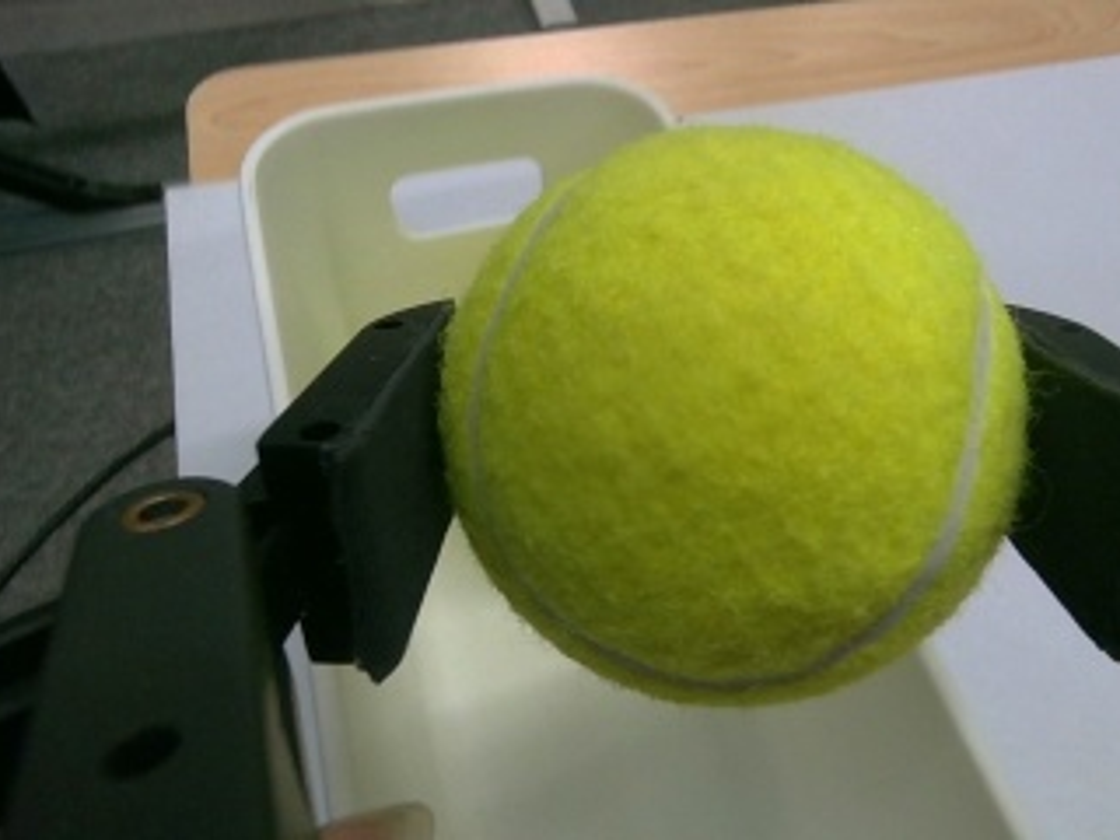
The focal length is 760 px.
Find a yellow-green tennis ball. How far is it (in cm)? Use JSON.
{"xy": [733, 411], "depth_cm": 7.6}
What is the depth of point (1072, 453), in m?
0.088
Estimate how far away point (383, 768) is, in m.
0.183
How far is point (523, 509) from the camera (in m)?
0.085
